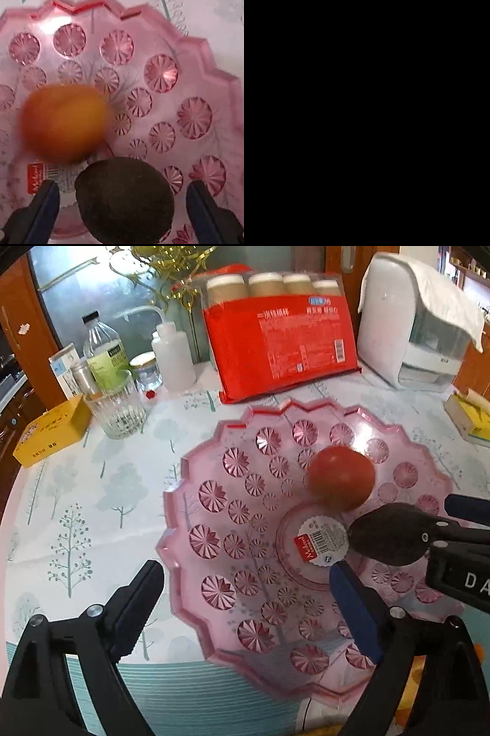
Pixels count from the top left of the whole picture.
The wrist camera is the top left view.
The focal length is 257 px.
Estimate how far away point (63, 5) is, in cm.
19.7
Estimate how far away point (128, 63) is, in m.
0.205
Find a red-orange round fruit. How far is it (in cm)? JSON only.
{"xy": [65, 123], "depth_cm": 16.3}
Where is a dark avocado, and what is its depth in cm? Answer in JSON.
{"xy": [123, 206], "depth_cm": 13.6}
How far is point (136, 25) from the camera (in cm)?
19.1
